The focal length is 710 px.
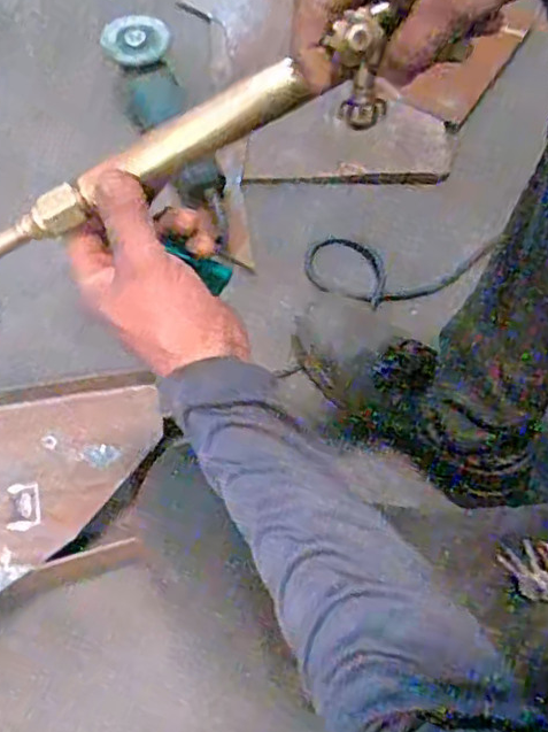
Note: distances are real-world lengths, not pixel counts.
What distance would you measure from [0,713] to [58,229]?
538mm

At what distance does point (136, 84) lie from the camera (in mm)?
1009

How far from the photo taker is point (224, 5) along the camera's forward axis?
109.3 centimetres

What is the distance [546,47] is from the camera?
0.455 meters

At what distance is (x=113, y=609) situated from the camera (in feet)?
2.420

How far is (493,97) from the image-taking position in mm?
494

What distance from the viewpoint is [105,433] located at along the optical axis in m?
0.714

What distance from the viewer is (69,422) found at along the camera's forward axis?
2.361 ft

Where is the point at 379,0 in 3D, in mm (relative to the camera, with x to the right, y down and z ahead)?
(51, -187, 378)

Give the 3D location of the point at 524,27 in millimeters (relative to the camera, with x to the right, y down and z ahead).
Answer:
(142, -197, 441)

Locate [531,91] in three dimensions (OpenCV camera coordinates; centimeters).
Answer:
(16.1, -17.6, 48.7)

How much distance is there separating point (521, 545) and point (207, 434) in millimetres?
237

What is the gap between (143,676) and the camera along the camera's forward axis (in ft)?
2.379

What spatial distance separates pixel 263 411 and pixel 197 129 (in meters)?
0.162

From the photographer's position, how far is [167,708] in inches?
28.31
